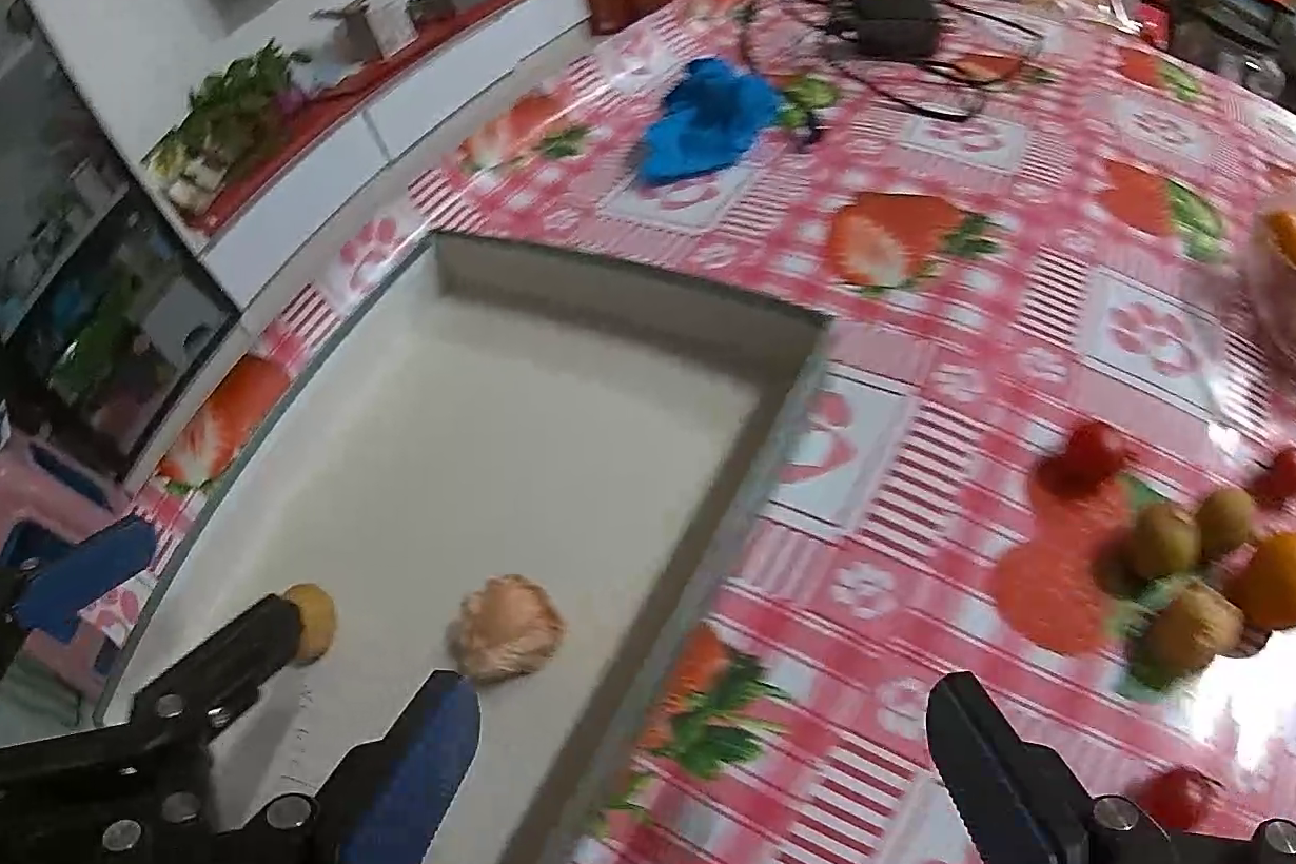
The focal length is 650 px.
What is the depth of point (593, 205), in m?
0.323
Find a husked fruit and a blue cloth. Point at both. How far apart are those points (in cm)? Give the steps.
Husked fruit: at (506, 628), depth ≈ 18.4 cm
Blue cloth: at (711, 115), depth ≈ 33.2 cm
Gap across the image ≈ 27.1 cm
Depth gap = 33.2 - 18.4 = 14.8 cm
Straight-line distance = √(gap across the image² + depth gap²) = √(27.1² + 14.8²) = 30.9 cm
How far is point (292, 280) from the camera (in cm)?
125.6
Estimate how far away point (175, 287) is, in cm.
101.4
